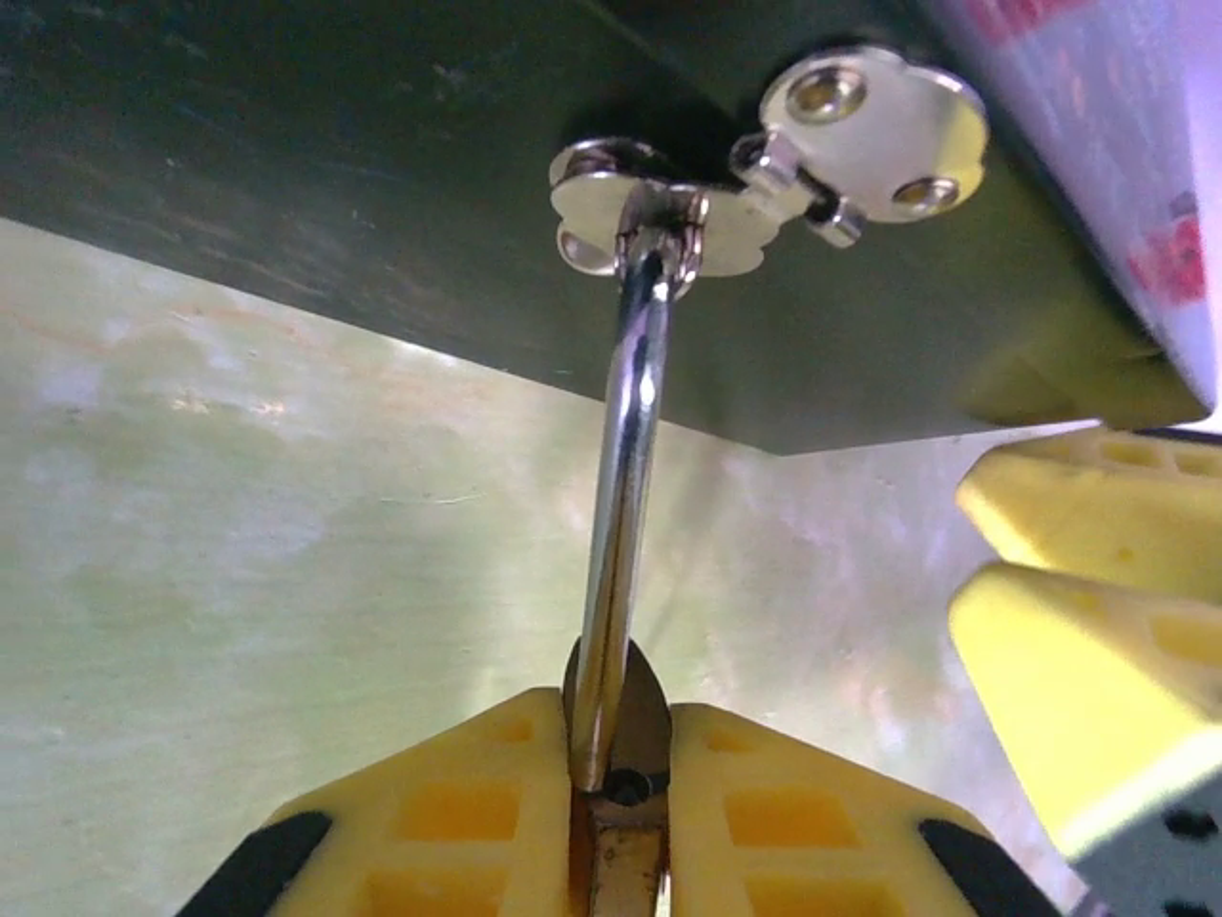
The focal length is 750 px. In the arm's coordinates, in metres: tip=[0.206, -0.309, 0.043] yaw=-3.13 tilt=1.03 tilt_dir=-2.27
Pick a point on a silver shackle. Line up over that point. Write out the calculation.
Silver shackle: at (631, 480)
Going straight down, the gripper lands at: (472, 675)
Offset right in the picture ~ -0.024 m, after correcting for the viewing angle (in raw pixels, the point is right of the landing spot)
Offset up in the picture ~ 0.021 m
Picture right, in the arm's axes = (cos(yaw), sin(yaw)) = (cos(-3.13), sin(-3.13)) = (-1.000, -0.012)
Picture up, in the arm's axes = (-sin(yaw), cos(yaw)) = (0.012, -1.000)
Move = offset right * picture right + offset up * picture up = -0.024 * (-1.000, -0.012) + 0.021 * (0.012, -1.000) = (0.024, -0.021) m
New position = tip + move = (0.206, -0.309) + (0.024, -0.021) = (0.230, -0.330) m
Length of the move = sqrt(0.024**2 + (-0.021)**2) = 0.032 m
Lined up to begin with (within 0.02 m)? 0.032 >= 0.02, so no
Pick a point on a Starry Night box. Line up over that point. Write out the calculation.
Starry Night box: at (289, 155)
Going straight down, the gripper lands at: (472, 675)
Offset right in the picture ~ -0.049 m
Offset up in the picture ~ 0.050 m
Picture right, in the arm's axes = (cos(yaw), sin(yaw)) = (cos(-3.13), sin(-3.13)) = (-1.000, -0.012)
Picture up, in the arm's axes = (-sin(yaw), cos(yaw)) = (0.012, -1.000)
Move = offset right * picture right + offset up * picture up = -0.049 * (-1.000, -0.012) + 0.050 * (0.012, -1.000) = (0.050, -0.049) m
New position = tip + move = (0.206, -0.309) + (0.050, -0.049) = (0.256, -0.358) m
Length of the move = sqrt(0.050**2 + (-0.049)**2) = 0.070 m
Lined up to begin with (within 0.02 m)? 0.070 >= 0.02, so no
